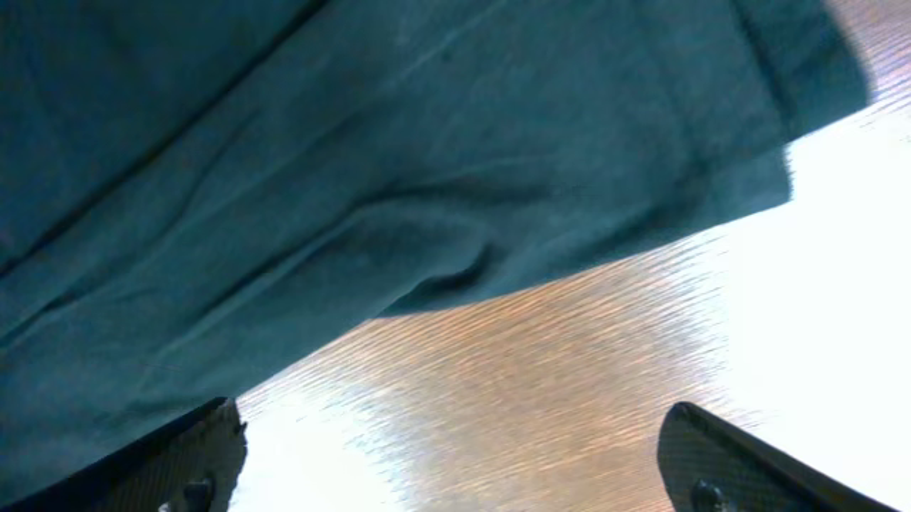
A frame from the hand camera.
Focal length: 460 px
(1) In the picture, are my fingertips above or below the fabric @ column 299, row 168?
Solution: Below
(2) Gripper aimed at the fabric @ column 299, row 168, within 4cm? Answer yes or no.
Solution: No
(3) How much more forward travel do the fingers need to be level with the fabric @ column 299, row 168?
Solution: 12.3cm
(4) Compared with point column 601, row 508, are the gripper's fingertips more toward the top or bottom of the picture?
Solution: Top
